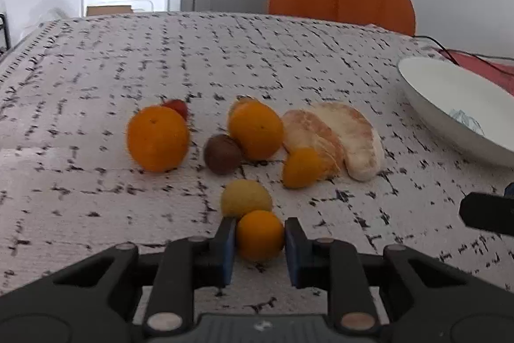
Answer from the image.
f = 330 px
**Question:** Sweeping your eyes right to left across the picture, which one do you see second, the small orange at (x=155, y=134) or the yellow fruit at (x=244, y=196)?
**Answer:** The small orange.

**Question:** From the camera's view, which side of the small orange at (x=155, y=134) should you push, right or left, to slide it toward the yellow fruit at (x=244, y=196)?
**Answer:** Left.

